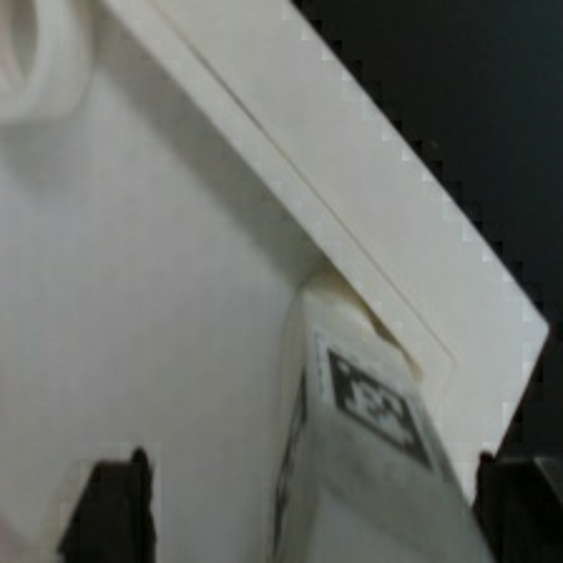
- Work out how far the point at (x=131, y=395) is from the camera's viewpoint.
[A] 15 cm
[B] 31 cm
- A
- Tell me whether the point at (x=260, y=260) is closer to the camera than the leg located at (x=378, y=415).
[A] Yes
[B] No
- B
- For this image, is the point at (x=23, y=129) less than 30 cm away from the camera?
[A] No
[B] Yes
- B
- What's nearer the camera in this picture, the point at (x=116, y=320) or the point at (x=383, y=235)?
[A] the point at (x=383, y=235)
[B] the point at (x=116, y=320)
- A
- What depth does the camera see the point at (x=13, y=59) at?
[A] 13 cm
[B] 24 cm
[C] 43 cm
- A
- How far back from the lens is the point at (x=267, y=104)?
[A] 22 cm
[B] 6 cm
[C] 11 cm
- C
